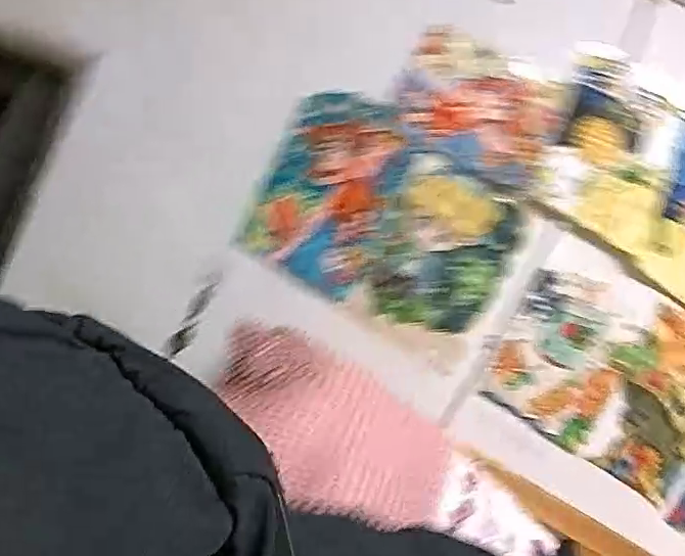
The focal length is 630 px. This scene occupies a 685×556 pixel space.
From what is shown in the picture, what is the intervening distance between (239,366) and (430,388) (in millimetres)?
650

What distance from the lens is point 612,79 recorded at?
3.773ft

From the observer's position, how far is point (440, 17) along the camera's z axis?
1.177 metres

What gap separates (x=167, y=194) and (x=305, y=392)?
80.2 centimetres

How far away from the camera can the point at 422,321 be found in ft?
3.899

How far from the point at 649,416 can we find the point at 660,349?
134 mm

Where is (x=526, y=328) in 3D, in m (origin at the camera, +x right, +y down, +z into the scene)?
(0.352, 0.088, 1.173)

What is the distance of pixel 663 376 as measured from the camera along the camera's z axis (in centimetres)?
115.1

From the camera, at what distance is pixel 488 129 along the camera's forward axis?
1.173 metres

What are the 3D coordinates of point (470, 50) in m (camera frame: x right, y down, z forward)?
(0.264, -0.444, 1.174)

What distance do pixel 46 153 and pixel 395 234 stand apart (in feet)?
2.503

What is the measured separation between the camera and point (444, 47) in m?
1.179

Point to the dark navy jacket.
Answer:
(42, 449)

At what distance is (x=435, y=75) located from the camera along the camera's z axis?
1.181 metres

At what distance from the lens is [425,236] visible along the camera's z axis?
1.187 m
